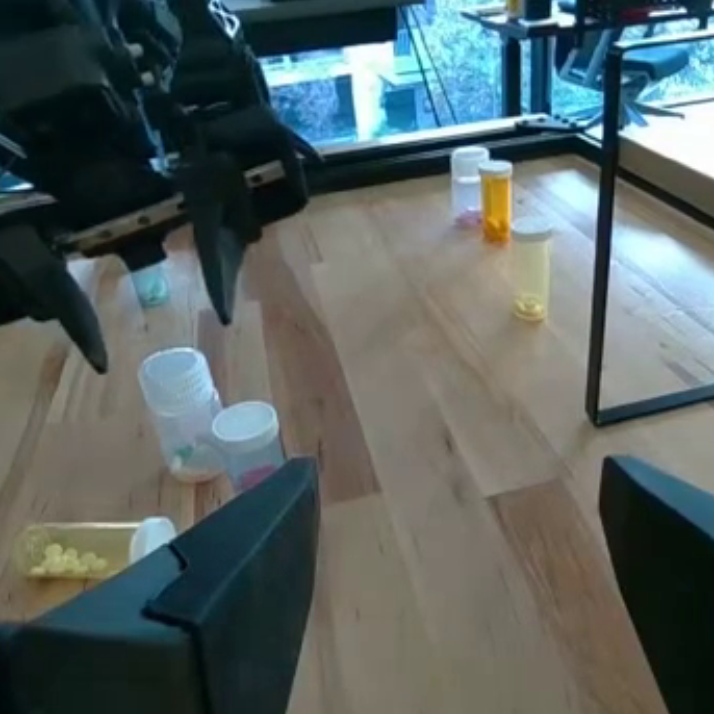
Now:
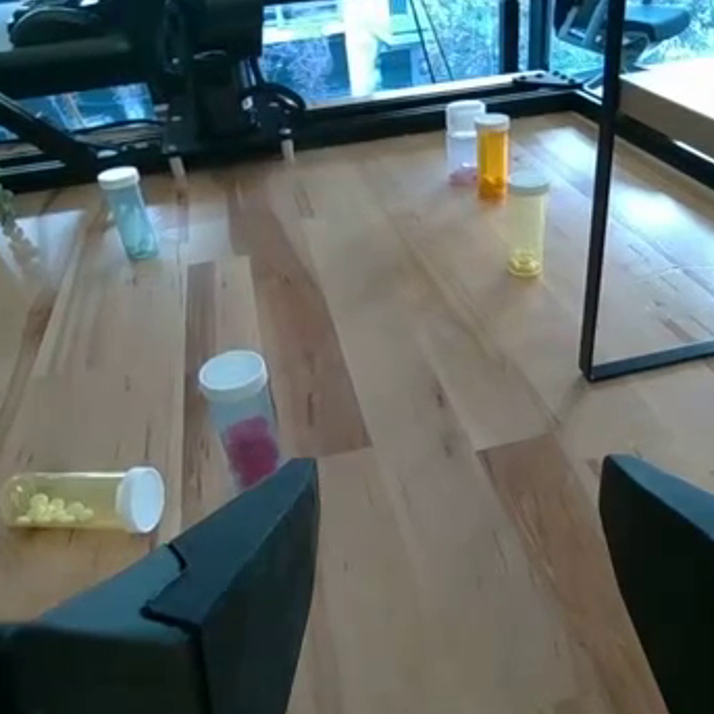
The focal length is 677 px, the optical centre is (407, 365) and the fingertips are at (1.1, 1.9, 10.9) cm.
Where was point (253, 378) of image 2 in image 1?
[264, 429]
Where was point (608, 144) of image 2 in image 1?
[609, 196]
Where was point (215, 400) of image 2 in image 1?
[227, 451]
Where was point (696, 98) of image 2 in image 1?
[693, 155]
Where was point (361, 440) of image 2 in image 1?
[370, 485]
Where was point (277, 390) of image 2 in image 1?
[288, 438]
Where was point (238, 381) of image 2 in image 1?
[250, 433]
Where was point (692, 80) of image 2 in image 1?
[688, 135]
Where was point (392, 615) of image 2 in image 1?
[402, 663]
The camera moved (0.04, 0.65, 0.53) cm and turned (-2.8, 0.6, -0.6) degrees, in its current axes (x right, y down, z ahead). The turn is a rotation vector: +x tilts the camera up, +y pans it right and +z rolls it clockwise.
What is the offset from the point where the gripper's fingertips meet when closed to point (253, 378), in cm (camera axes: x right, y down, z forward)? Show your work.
Match in image 1: (264, 429)
Lens distortion: small
Corrected for the turn = (264, 429) rotated by (2.8, -0.6, 0.6) degrees = (257, 394)
Parallax in y = 394 - 378 = 16 px
Pixels from centre = 394 - 365 = 29 px
Depth = (focal length * move down - pixels from centre * move ahead) / parallax = (677 * 0.65 - 29 * 0.53) / 16 = (440.05 - 15.37) / 16 = 424.68 / 16 = 26.5 cm
Right of the camera = (x - centre x) * depth / focal length = (253 - 407) * 26.5 / 677 = -6.0 cm
Down from the camera = (y - centre y) * depth / focal length = (378 - 365) * 26.5 / 677 = 0.5 cm
Offset = (right, down, depth) - fingertips = (-6.0, 0.5, 26.5) - (1.1, 1.9, 10.9) = (-7.1, -1.4, 15.6) cm
Between the fingers? no
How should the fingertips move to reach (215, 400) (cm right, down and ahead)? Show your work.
Match in image 1: (227, 451)
Lens distortion: small
Corrected for the turn = (227, 451) rotated by (2.8, -0.6, 0.6) degrees = (220, 416)
Parallax in y = 416 - 400 = 16 px
Pixels from centre = 416 - 365 = 51 px
Depth = (focal length * move down - pixels from centre * move ahead) / parallax = (677 * 0.65 - 51 * 0.53) / 16 = (440.05 - 27.03) / 16 = 413.02 / 16 = 25.8 cm
Right of the camera = (x - centre x) * depth / focal length = (215 - 407) * 25.8 / 677 = -7.3 cm
Down from the camera = (y - centre y) * depth / focal length = (400 - 365) * 25.8 / 677 = 1.3 cm
Offset = (right, down, depth) - fingertips = (-7.3, 1.3, 25.8) - (1.1, 1.9, 10.9) = (-8.4, -0.6, 14.9) cm
Between the fingers? no
